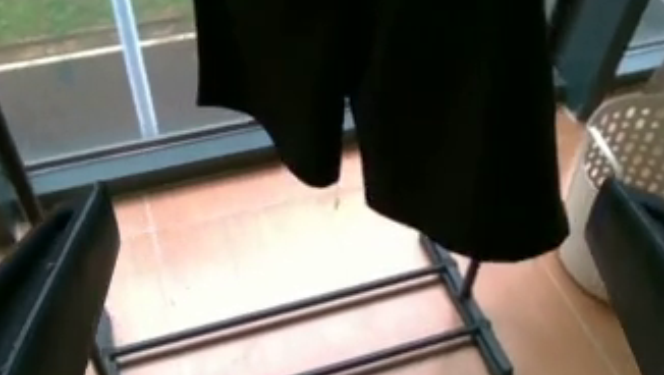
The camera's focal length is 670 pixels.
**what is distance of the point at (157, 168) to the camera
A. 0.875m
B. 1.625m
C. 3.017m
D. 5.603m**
B.

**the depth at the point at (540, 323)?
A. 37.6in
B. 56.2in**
B.

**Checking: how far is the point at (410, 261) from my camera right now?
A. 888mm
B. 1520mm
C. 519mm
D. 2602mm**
B.

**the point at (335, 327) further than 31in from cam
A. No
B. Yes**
B.

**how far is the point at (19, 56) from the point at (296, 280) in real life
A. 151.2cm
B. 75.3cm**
B.

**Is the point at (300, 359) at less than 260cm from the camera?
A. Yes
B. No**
A.

